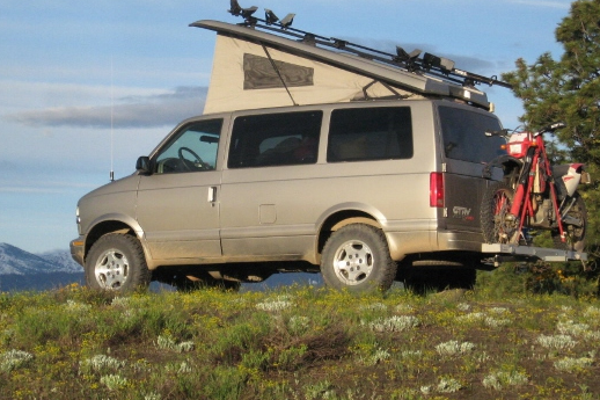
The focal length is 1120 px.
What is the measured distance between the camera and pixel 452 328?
8.85 meters

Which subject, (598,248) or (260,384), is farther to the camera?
(598,248)

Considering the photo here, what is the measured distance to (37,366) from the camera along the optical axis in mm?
8142

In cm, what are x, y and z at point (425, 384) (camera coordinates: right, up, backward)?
(82, -120, -730)

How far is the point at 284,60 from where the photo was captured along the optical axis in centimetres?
1249

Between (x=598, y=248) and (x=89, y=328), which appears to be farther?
(x=598, y=248)

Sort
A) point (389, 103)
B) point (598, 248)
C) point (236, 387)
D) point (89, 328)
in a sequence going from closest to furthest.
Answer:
point (236, 387)
point (89, 328)
point (389, 103)
point (598, 248)

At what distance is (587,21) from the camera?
26.2 metres

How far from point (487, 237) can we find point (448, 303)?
4.21ft

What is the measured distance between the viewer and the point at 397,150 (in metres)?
11.3

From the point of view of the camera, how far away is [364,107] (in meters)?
11.7

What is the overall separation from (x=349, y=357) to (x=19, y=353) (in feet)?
8.20

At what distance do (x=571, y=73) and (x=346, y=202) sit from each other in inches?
635

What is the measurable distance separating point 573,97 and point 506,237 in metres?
14.2

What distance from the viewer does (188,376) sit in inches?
301

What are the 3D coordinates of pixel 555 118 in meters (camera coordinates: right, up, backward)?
(5.74, 1.82, -25.21)

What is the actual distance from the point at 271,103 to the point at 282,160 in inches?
33.4

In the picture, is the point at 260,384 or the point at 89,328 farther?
the point at 89,328

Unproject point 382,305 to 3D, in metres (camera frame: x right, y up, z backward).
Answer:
(0.72, -0.92, -9.77)

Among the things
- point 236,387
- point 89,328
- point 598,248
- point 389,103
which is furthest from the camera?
point 598,248

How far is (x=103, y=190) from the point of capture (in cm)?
1322

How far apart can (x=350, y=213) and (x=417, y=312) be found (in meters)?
2.21

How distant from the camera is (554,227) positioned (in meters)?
11.7
